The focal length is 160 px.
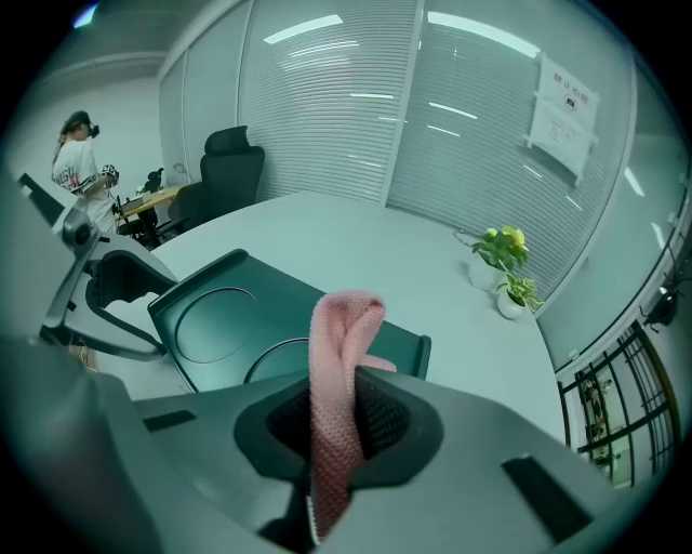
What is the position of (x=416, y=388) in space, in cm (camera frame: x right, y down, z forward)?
(3.3, 5.1, 6.5)

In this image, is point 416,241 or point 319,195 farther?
point 319,195

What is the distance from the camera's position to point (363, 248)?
37.7 centimetres

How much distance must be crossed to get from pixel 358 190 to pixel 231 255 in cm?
72.5

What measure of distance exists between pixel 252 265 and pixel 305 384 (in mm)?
159

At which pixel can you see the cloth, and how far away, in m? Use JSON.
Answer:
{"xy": [343, 325], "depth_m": 0.100}

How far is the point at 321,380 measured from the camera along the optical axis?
0.230ft

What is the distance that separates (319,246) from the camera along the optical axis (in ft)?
1.190

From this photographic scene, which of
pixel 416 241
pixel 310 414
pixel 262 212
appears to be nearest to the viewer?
pixel 310 414

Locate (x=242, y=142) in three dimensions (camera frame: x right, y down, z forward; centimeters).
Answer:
(-59.9, -80.4, 68.6)

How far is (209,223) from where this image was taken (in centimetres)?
42.6

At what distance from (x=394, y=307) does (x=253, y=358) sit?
0.664 feet

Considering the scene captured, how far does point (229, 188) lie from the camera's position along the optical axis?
819mm

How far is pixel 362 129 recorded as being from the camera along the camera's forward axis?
0.569m

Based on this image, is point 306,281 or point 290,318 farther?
point 306,281

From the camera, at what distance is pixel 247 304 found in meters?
0.139

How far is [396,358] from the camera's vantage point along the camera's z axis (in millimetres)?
116

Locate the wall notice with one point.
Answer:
[563, 103]

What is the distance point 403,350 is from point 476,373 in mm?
154
